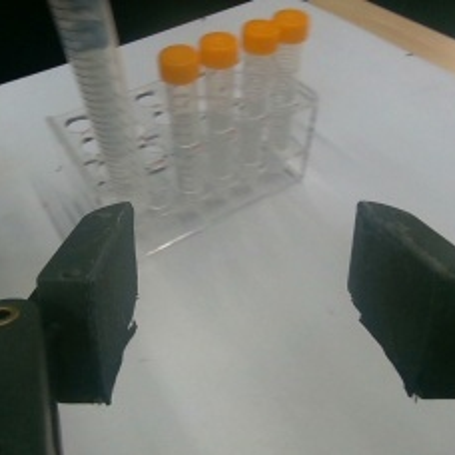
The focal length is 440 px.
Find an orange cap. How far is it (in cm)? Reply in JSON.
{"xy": [180, 56], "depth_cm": 21.4}
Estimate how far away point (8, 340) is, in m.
0.065
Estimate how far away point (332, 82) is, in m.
0.413
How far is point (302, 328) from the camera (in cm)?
25.2
